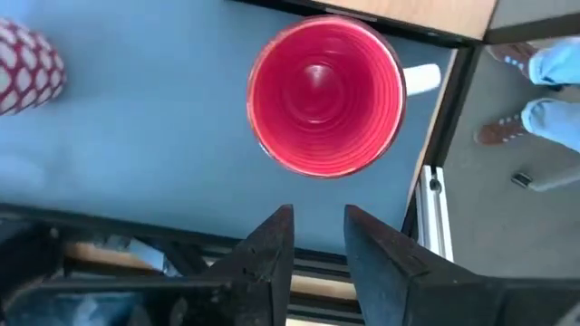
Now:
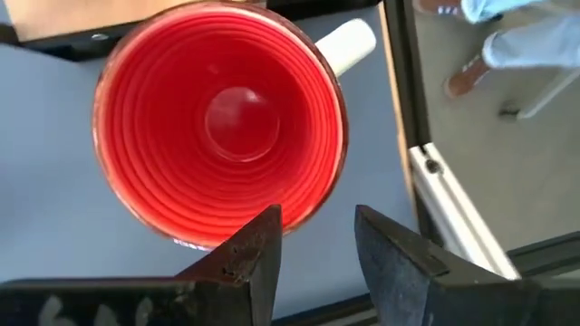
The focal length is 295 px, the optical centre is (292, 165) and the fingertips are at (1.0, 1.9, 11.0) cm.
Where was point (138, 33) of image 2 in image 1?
[309, 23]
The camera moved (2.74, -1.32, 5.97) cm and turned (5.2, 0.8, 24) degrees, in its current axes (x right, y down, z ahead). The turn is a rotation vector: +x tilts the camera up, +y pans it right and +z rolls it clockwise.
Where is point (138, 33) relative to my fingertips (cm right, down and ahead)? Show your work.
Same point in image 1: (309, 23)
Lens distortion: small
With the camera's turn undone = (309, 23) rotated by (-5.2, -0.8, -24) degrees = (253, 60)
Shift in x = 253 - 138 = 115 px
Pixels from centre = 253 - 292 = -39 px
Depth = (focal length · move right - pixels from centre · move ahead) / shift = (295 · 2.74 - (-39) · 5.97) / 115 = (808.3 - (-232.83)) / 115 = 1041.13 / 115 = 9.1 cm
Right of the camera = (x - centre x) · depth / focal length = (138 - 292) · 9.1 / 295 = -4.8 cm
Down from the camera = (y - centre y) · depth / focal length = (33 - 165) · 9.1 / 295 = -4.1 cm
From the fingertips = (right, down, depth) - fingertips = (-4.8, -4.1, 9.1) - (1.0, 1.9, 11.0) = (-5.8, -6.0, -1.9) cm
Would the fingertips close on that exact spot? no
